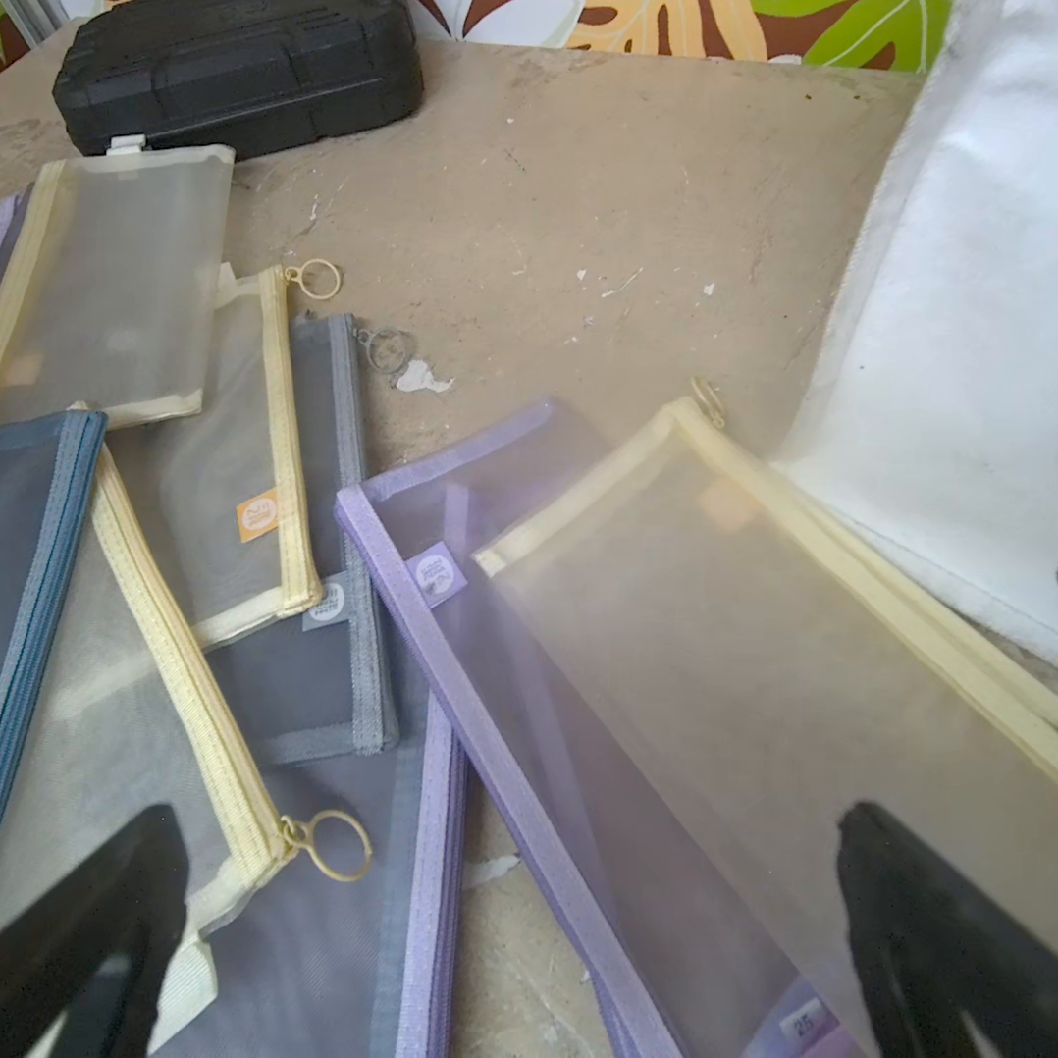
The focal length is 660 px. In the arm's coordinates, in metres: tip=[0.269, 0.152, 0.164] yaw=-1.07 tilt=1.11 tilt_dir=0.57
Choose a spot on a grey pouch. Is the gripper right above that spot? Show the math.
Grey pouch: pixel (306, 675)
Spot straight below the gripper: (566, 924)
Error right in the image ≈ -0.095 m
Error up in the image ≈ 0.072 m
Image right, in the arm's axes = (cos(yaw), sin(yaw)) = (cos(-1.07), sin(-1.07)) = (0.480, -0.877)
Image up, in the arm's axes = (-sin(yaw), cos(yaw)) = (0.877, 0.480)
Move = error right × image right + error up × image up = -0.095 × (0.480, -0.877) + 0.072 × (0.877, 0.480) = (0.018, 0.118) m
Goal = tip + move = (0.269, 0.152) + (0.018, 0.118) = (0.287, 0.270) m
Length of the move = √(0.018² + 0.118²) = 0.119 m
Lined up (within 0.02 m)? 0.119 ≥ 0.02, so no
